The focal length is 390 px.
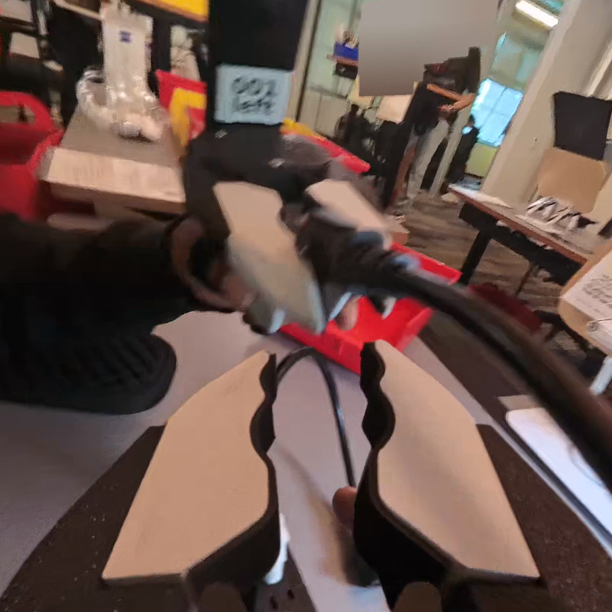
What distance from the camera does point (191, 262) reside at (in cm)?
24.9

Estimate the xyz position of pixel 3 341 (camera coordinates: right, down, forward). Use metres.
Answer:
(-0.269, 0.036, 0.366)

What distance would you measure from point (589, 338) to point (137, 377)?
519 millimetres

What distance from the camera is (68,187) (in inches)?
28.17

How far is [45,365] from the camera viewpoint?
391mm

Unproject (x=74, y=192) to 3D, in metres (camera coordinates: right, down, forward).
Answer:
(-0.385, -0.179, 0.722)

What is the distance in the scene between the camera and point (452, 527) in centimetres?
6.1

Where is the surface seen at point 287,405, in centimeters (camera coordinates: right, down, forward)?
(-2.0, 11.8, 44.4)

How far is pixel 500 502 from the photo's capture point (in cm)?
6.5

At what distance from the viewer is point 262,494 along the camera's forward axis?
0.07 m

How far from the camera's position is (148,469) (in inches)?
3.00

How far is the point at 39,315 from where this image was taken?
0.35 m

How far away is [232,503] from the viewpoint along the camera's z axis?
68mm
